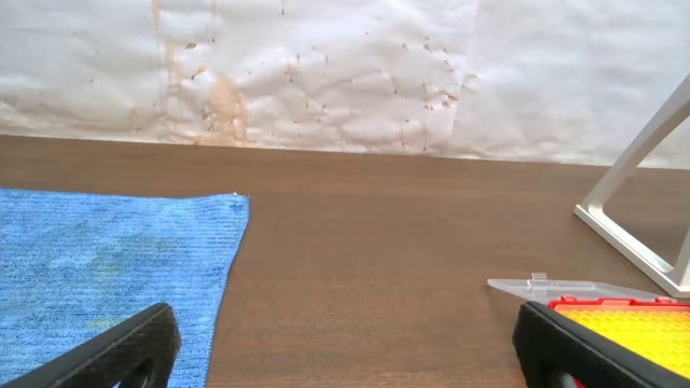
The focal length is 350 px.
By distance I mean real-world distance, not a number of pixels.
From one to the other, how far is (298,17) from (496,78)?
34.5cm

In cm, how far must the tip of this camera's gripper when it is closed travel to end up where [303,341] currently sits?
20.9

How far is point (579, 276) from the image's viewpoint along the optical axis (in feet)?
1.267

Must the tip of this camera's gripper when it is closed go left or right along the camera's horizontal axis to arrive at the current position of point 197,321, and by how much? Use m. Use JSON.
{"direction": "left", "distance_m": 0.116}

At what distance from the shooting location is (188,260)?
351mm

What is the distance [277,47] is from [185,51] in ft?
0.460

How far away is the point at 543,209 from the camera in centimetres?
50.9

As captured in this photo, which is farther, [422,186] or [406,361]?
[422,186]

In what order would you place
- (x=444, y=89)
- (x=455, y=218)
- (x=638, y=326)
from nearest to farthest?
(x=638, y=326)
(x=455, y=218)
(x=444, y=89)

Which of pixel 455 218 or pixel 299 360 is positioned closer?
pixel 299 360

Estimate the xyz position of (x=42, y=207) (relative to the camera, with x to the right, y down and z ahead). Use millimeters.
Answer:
(-345, 14, 405)

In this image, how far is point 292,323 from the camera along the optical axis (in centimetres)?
30.0

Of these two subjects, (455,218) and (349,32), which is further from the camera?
(349,32)

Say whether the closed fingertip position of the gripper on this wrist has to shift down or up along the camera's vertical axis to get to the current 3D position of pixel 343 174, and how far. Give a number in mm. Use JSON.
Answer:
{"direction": "up", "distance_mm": 70}

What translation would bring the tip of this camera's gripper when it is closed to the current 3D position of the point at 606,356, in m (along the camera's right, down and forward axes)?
(0.050, -0.006, -0.032)

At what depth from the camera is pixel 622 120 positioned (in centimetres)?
64.6

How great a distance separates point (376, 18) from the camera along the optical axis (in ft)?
1.768

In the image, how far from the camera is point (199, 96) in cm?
56.9

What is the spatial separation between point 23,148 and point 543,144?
88.6cm

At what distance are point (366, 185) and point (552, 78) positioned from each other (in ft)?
1.277

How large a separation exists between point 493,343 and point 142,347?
0.296m

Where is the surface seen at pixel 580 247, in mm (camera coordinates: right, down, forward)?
(304, 65, 435)

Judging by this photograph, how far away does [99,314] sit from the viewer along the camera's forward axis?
0.287 m

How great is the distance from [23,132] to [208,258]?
481mm

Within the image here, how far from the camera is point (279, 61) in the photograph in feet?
1.828

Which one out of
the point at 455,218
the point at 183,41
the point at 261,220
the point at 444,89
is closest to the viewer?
the point at 261,220

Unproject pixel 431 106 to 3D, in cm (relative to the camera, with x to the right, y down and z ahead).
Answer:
(16.3, -15.5, 60.6)
